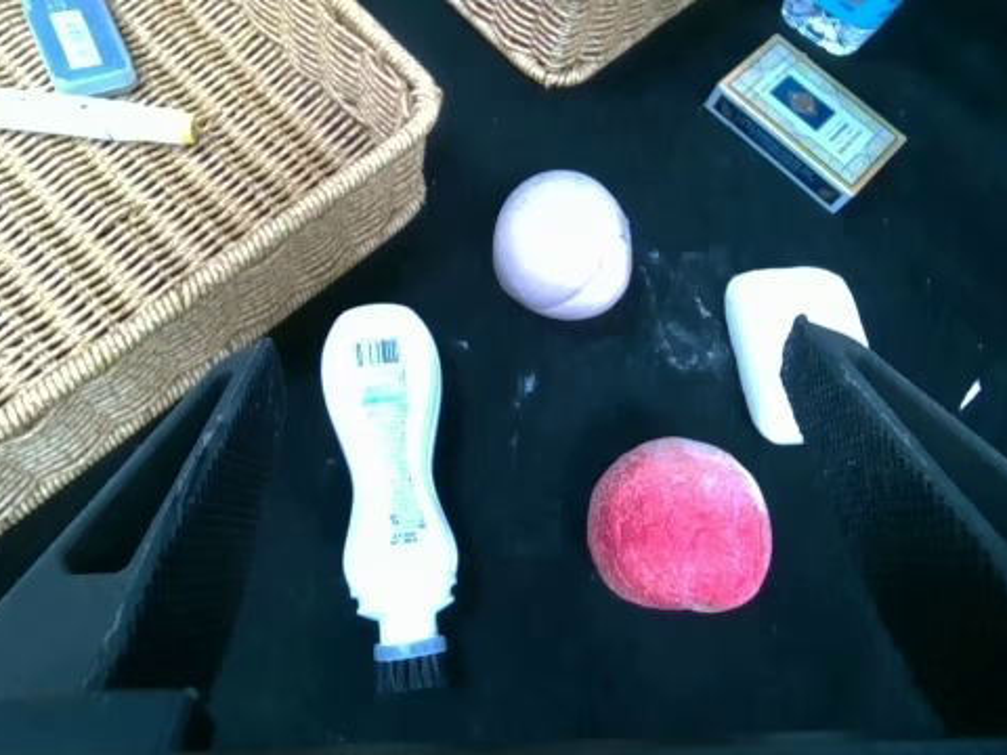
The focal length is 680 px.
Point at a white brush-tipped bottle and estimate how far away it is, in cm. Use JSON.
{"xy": [380, 357], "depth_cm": 27.1}
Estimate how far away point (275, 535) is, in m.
0.28
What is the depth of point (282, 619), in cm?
26.5
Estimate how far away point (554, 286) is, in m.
0.29
